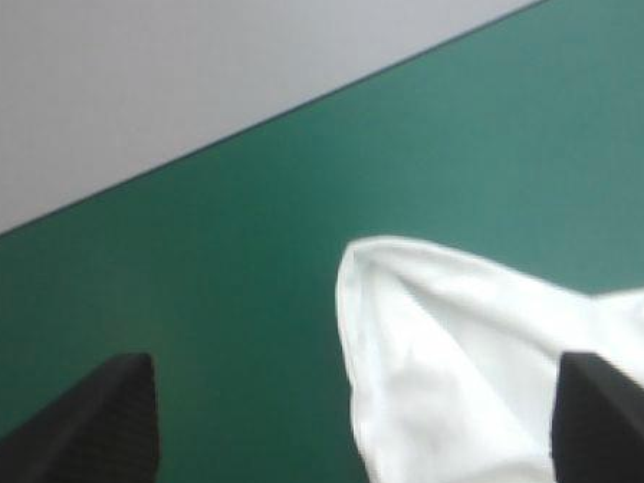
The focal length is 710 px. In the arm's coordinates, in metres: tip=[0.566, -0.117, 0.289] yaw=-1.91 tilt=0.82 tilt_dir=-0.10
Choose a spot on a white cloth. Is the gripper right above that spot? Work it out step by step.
White cloth: pixel (454, 339)
Where the gripper would land: (479, 481)
Offset right in the image: about -0.005 m
Offset up in the image: about 0.060 m
Image right, in the arm's axes = (cos(yaw), sin(yaw)) = (cos(-1.91), sin(-1.91)) = (-0.333, -0.943)
Image up, in the arm's axes = (-sin(yaw), cos(yaw)) = (0.943, -0.333)
Move = offset right * image right + offset up * image up = -0.005 * (-0.333, -0.943) + 0.060 * (0.943, -0.333) = (0.058, -0.015) m
Target = tip + move = (0.566, -0.117) + (0.058, -0.015) = (0.624, -0.132) m
Distance to move = sqrt(0.058^2 + (-0.015)^2) = 0.060 m
Lined up (within 0.02 m)? 0.060 >= 0.02, so no
